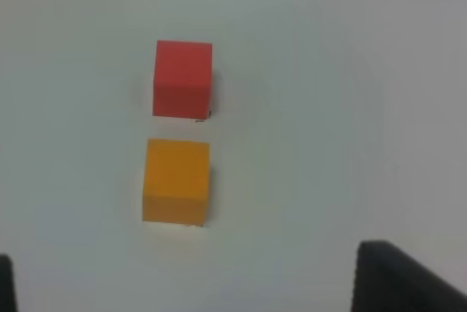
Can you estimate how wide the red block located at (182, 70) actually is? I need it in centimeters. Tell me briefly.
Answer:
The red block located at (182, 70) measures 4.0 cm across.
